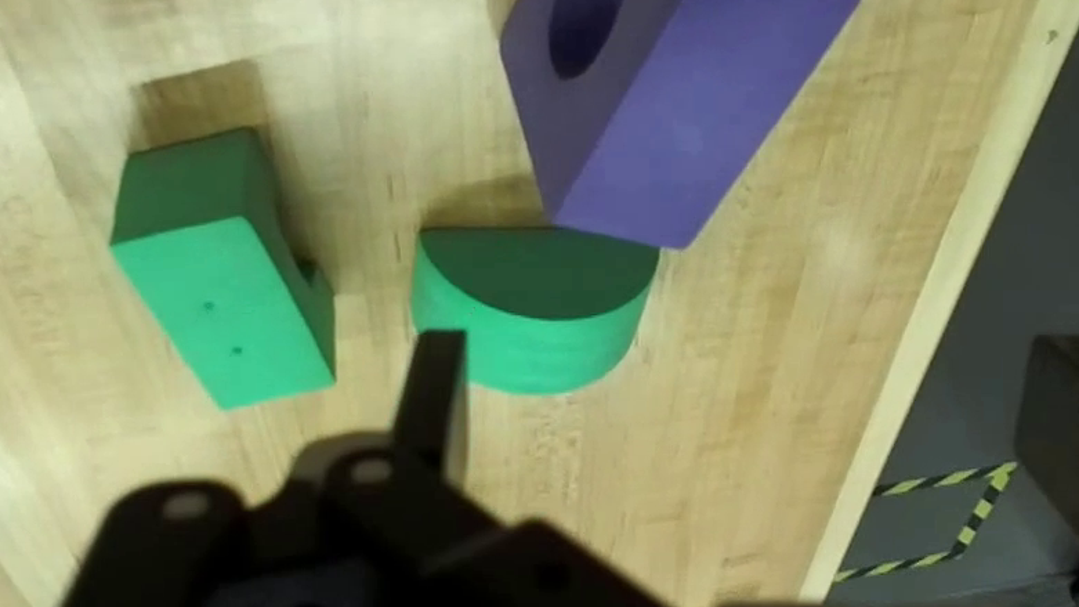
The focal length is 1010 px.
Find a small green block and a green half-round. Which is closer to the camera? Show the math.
Small green block: pixel (231, 297), depth: about 27.7 cm
Green half-round: pixel (540, 333), depth: about 30.5 cm
Comparison: 27.7 < 30.5
Answer: small green block
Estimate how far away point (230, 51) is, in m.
0.267
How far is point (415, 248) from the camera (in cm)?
32.9
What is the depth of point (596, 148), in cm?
21.6
